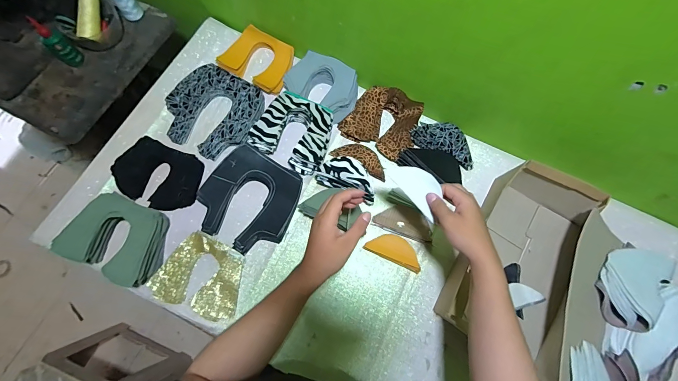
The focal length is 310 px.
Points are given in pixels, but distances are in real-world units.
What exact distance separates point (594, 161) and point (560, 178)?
0.240 feet

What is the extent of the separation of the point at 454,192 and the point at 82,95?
0.80m

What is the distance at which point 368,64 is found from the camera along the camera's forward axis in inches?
26.24

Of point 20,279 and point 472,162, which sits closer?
point 472,162

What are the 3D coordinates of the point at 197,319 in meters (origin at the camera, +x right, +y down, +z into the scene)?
(-0.258, 0.236, 0.562)

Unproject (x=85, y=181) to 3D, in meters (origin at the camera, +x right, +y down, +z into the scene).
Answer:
(-0.510, -0.019, 0.622)

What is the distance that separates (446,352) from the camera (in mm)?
558

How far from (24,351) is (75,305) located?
206mm

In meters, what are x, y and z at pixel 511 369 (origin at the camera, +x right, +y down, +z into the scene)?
(0.190, 0.197, 0.339)

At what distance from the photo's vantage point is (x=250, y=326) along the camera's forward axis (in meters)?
0.39

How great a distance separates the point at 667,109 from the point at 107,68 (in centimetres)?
103.5

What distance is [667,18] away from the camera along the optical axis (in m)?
0.35

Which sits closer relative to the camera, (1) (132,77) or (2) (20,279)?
(1) (132,77)

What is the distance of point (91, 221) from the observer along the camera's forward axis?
1.819 ft

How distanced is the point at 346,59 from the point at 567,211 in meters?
0.56

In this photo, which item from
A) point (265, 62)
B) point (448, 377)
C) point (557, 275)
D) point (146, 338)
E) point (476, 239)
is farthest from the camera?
point (146, 338)

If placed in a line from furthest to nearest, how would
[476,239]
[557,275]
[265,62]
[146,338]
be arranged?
[146,338] > [265,62] > [557,275] > [476,239]

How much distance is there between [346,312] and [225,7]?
722 millimetres

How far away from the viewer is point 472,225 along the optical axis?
404 mm

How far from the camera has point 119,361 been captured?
1.15 metres

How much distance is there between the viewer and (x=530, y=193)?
2.242 feet

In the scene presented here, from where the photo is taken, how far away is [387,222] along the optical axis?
61.7 cm

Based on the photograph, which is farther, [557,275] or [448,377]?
[557,275]
